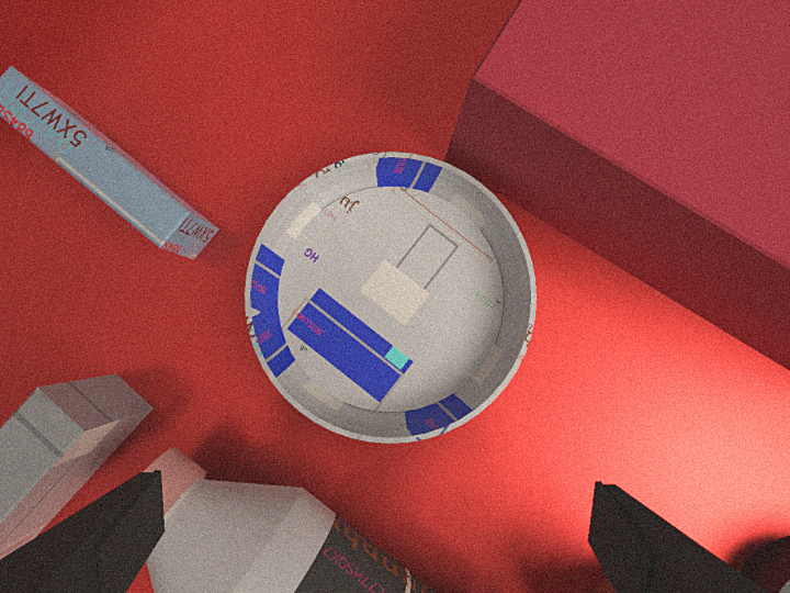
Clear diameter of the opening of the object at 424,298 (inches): 3.7 inches
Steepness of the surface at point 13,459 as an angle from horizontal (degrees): 0 degrees
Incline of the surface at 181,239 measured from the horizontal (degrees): 90 degrees
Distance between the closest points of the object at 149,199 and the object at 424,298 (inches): 0.8 inches
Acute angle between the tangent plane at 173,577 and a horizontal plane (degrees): 33 degrees
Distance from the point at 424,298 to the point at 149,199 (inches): 3.9 inches
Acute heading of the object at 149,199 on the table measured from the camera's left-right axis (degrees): 39 degrees
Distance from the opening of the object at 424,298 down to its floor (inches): 0.6 inches
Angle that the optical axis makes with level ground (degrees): 87 degrees
